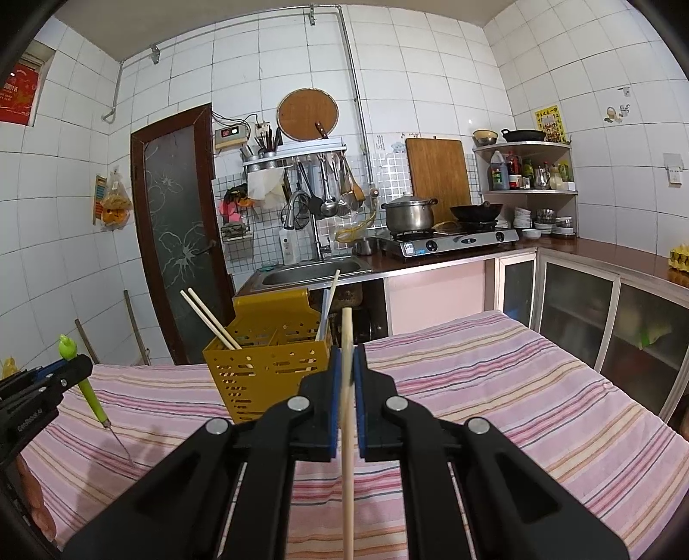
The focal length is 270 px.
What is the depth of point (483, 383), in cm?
32.5
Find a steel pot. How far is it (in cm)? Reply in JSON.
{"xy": [408, 213], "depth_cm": 120.6}
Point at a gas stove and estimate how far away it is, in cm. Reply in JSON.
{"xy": [405, 247], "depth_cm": 113.1}
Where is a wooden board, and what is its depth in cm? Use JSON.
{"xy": [436, 162], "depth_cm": 154.2}
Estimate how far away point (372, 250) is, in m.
1.498
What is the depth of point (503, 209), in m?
1.651
